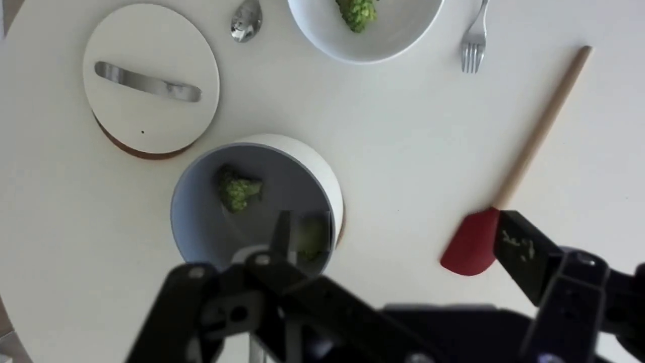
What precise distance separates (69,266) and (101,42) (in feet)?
1.25

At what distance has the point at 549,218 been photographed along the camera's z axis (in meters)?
0.49

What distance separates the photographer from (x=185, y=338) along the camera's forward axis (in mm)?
83

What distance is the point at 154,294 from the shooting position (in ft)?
2.04

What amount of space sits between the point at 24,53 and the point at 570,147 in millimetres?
770

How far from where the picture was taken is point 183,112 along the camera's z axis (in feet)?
1.70

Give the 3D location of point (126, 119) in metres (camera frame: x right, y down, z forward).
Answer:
(-0.287, -0.092, 0.535)

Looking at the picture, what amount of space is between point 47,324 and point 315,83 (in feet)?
2.16

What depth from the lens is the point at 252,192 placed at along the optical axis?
49.9 centimetres

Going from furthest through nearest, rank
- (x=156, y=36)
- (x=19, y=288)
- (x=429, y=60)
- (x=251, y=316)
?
(x=19, y=288), (x=156, y=36), (x=429, y=60), (x=251, y=316)

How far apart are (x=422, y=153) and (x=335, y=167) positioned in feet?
0.39

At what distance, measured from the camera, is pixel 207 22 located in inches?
19.47

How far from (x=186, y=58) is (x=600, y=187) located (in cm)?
56.7

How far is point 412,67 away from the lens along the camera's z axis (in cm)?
46.9

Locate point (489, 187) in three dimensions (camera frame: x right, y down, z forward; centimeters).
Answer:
(21.8, 0.6, 49.2)

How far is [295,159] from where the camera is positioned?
39.8 centimetres

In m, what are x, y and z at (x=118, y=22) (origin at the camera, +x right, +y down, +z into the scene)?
(-0.281, -0.217, 0.502)

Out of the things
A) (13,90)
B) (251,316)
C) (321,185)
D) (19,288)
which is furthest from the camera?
(19,288)

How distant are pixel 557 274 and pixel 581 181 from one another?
0.46 metres

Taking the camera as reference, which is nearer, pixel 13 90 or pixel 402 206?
pixel 402 206

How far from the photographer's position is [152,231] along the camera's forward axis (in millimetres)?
591

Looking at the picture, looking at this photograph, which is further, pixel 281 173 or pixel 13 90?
pixel 13 90

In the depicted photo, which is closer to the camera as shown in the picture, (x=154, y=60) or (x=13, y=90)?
(x=154, y=60)
